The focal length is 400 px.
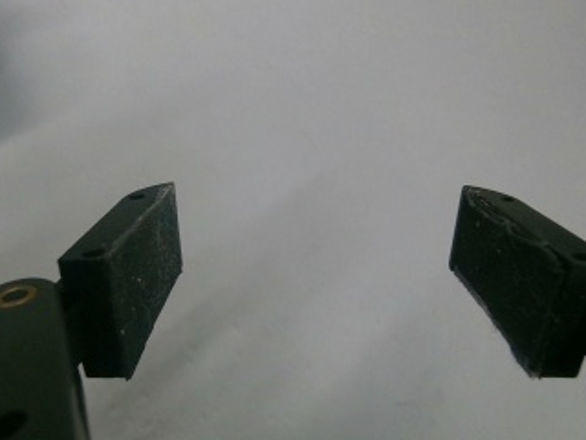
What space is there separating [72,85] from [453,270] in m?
0.18

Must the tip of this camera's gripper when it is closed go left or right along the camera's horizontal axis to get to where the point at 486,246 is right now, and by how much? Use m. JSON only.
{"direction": "right", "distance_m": 0.040}

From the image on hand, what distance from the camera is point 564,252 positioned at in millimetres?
74

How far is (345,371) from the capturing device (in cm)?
15.0

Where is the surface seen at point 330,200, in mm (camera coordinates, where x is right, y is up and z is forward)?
(17, 9, 181)

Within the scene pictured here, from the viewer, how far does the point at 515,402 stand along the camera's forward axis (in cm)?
15.7

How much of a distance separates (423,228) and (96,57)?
6.91 inches

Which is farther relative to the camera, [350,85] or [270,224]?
[350,85]

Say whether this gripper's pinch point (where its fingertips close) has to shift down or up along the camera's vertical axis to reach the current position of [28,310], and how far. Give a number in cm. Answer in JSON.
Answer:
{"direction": "down", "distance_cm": 2.0}

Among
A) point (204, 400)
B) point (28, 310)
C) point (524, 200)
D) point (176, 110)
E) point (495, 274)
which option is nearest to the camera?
point (28, 310)

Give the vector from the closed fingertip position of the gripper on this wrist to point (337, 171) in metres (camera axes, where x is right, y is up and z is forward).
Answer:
(0.017, 0.018, 0.082)

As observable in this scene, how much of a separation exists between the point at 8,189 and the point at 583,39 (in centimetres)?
35.5

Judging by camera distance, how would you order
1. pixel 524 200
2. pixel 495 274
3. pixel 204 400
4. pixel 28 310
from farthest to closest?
pixel 524 200
pixel 204 400
pixel 495 274
pixel 28 310

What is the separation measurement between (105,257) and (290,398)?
0.315 feet

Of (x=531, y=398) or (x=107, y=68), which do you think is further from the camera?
(x=107, y=68)

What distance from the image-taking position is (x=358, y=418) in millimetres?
143

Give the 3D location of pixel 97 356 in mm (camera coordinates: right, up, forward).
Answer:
(-38, -26, 76)

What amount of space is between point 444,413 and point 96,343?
13.0 cm

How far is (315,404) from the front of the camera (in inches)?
5.61

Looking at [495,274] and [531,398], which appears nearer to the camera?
[495,274]

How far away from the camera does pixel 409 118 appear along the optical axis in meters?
0.21

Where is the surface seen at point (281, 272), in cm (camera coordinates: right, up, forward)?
(-0.5, -2.1, 16.2)

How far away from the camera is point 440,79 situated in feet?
0.76

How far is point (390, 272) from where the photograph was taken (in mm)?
172

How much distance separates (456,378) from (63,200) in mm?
172

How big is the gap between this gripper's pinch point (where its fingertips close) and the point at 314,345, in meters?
0.07

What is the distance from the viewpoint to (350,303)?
6.37 inches
